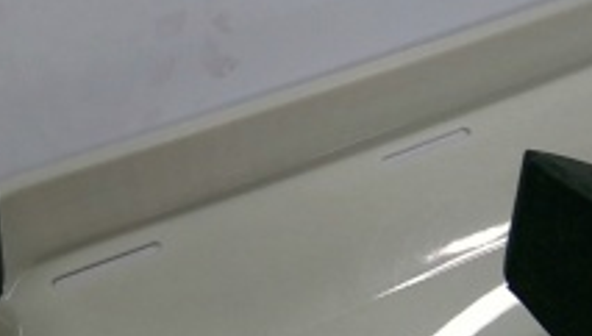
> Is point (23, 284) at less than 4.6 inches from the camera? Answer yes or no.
No.
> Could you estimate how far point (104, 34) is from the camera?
9.2 inches.
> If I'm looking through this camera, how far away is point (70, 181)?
6.5 inches.
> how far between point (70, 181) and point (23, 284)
1.6 inches.
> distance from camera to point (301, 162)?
8.2 inches.
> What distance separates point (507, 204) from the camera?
8.4 inches.
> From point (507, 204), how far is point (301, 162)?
2.7 inches.
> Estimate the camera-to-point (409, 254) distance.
7.8 inches.
